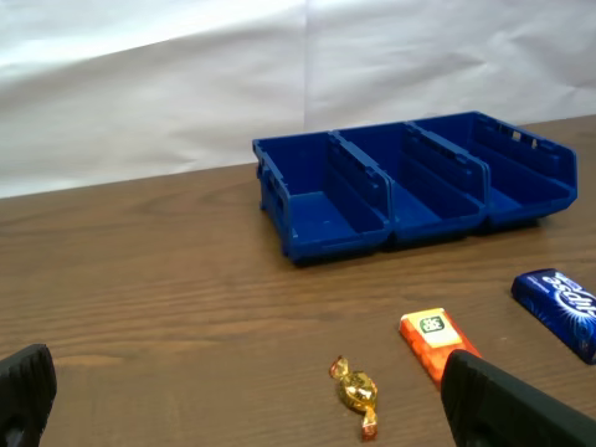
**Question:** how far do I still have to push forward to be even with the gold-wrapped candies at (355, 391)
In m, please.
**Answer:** Around 0.123 m.

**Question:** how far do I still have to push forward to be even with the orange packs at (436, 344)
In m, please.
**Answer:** Around 0.158 m.

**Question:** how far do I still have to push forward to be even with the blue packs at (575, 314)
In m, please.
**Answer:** Around 0.173 m.

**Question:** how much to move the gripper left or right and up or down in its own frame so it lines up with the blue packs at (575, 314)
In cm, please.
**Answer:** Right 23.2 cm, down 11.3 cm.

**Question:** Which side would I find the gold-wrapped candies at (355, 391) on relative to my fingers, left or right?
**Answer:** Right.

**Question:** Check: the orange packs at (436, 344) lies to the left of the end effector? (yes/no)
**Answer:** No.

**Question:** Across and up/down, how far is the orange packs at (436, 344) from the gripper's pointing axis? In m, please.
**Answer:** Right 0.132 m, down 0.132 m.

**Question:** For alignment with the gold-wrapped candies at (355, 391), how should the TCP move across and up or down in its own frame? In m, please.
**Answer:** Right 0.069 m, down 0.144 m.

